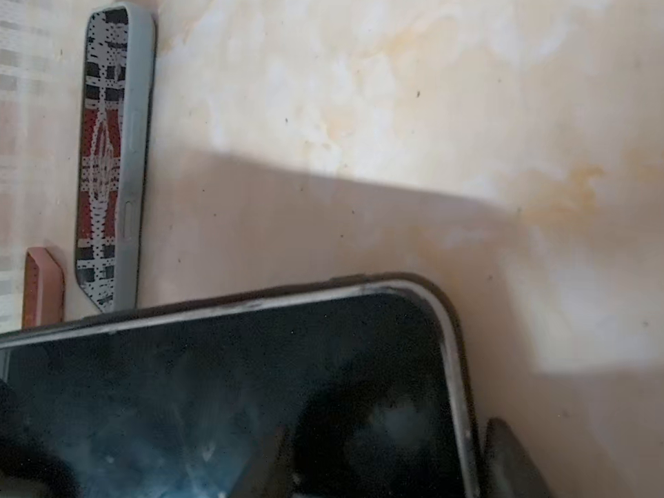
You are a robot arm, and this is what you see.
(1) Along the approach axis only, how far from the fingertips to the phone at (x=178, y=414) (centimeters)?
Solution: 1.4 centimeters.
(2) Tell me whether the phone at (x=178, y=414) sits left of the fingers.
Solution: Yes.
